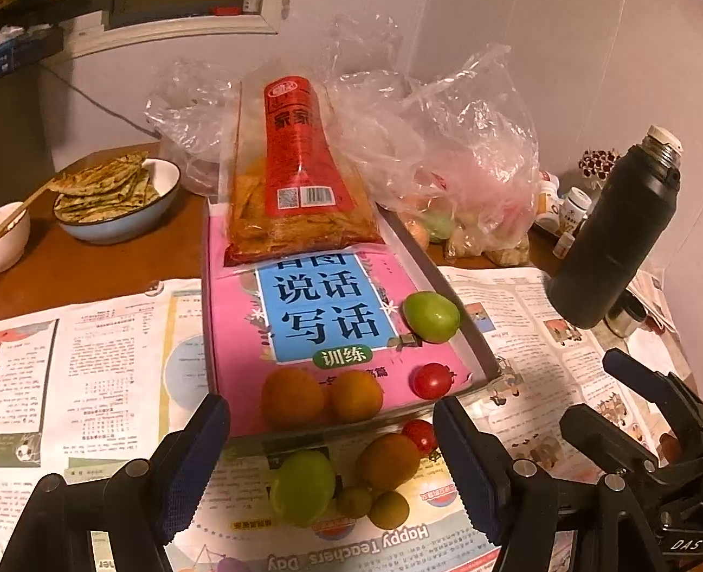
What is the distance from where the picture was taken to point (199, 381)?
236 mm

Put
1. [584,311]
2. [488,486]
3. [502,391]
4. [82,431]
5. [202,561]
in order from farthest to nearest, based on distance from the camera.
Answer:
[584,311] > [502,391] > [82,431] > [202,561] > [488,486]

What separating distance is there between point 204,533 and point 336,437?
0.113m

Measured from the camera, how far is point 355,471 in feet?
0.688

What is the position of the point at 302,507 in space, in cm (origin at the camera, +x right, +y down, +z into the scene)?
(-2.7, 12.5, 15.9)

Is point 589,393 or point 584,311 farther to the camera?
point 584,311

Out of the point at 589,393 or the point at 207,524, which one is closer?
the point at 207,524

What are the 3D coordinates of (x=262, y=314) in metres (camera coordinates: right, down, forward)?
(-0.079, 0.025, 0.287)

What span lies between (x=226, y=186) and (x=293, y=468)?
11.36 inches

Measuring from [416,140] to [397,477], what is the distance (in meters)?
0.329

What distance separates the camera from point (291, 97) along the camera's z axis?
31.8 centimetres

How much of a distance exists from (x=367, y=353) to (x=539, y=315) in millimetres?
256

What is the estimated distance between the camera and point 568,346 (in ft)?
1.165

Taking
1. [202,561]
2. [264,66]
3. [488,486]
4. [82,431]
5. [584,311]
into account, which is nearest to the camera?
[488,486]

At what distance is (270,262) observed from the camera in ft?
1.101

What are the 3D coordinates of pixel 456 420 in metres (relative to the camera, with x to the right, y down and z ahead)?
(0.033, 0.041, 0.095)

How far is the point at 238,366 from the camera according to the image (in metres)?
0.243

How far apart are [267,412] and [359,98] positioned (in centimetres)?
34.8

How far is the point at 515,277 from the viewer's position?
43.8cm

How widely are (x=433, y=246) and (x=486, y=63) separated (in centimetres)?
25.6

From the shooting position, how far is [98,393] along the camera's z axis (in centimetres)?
20.1

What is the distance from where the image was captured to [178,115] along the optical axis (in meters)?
0.359

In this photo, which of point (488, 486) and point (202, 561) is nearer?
point (488, 486)
